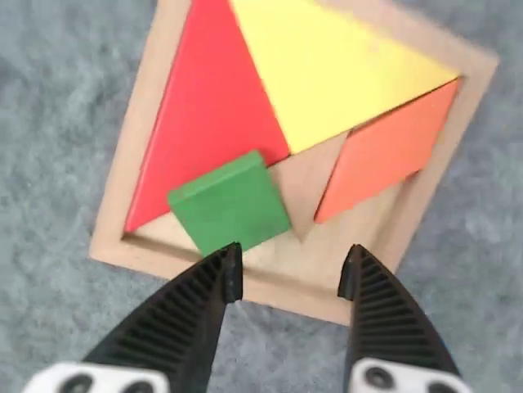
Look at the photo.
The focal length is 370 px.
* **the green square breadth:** 1.5 inches
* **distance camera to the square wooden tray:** 5.3 inches
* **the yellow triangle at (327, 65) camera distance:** 5.1 inches
